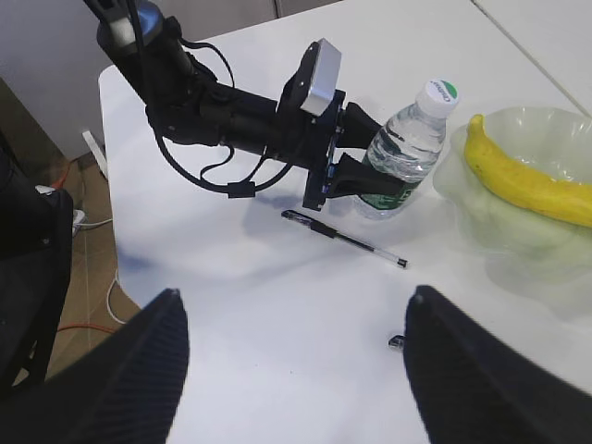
Question: Can you tell if the tan tiled floor seen at (88,278) is more than 60 cm away from the camera? True or false?
Answer: true

Question: From where this photo was taken, how far away is the spot at (483,378)?
Answer: about 7.6 cm

Question: please estimate depth for the spot at (515,416)
Answer: about 6.5 cm

Question: Along the viewing direction, how far away is the spot at (96,328)?
Answer: about 127.0 cm

